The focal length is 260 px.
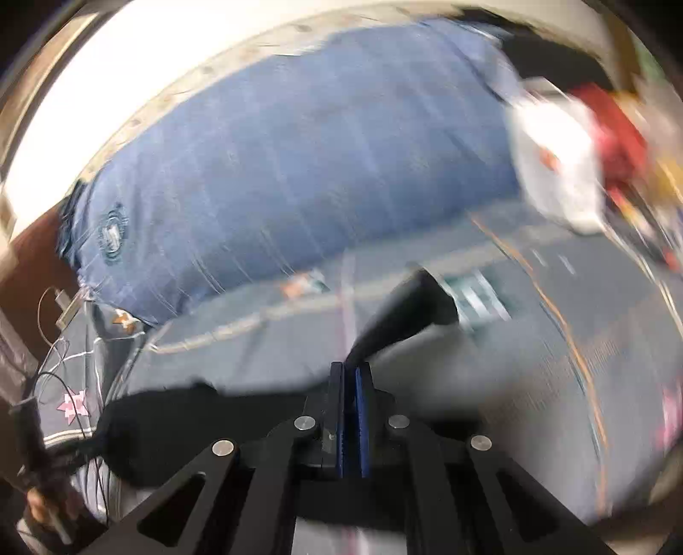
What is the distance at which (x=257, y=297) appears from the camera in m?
0.449

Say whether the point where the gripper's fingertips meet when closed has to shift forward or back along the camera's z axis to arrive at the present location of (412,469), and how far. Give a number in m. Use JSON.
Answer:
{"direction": "back", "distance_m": 0.072}

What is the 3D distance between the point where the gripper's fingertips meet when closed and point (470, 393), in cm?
14.1

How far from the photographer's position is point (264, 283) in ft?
1.615

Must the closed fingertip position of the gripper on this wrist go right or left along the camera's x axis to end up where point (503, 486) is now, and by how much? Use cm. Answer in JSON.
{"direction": "right", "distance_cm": 4.4}

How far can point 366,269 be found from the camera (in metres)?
0.394

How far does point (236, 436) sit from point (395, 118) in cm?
53.3

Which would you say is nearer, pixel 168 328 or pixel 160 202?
pixel 160 202

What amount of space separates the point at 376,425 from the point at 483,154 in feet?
1.727

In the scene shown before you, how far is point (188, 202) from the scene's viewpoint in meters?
0.447

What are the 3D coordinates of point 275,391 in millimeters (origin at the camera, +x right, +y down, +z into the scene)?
(-75, 99, 273)

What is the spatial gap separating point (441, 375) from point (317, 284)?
0.246 m

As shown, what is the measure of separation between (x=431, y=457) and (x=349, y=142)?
1.564ft

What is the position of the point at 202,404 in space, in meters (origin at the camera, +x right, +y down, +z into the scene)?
(-0.165, 0.120, 0.261)

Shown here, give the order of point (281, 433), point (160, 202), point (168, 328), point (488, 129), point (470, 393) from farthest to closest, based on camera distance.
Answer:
point (168, 328), point (160, 202), point (488, 129), point (470, 393), point (281, 433)

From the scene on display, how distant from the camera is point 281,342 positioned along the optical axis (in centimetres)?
33.0

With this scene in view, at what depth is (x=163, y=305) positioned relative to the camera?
0.538 meters

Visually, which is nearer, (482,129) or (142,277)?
(482,129)

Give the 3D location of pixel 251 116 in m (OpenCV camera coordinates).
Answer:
(-0.176, -0.356, 0.391)

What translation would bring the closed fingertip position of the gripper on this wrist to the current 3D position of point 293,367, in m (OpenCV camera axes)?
(-0.057, 0.039, 0.162)

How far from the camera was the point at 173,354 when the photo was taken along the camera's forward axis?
40.4 cm

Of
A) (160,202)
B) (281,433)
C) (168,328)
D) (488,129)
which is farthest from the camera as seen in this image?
(168,328)

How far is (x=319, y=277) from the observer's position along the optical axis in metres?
0.433

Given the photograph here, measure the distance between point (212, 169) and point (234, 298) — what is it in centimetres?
26.4

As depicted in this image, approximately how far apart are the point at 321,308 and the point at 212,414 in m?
0.196

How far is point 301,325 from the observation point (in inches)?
13.52
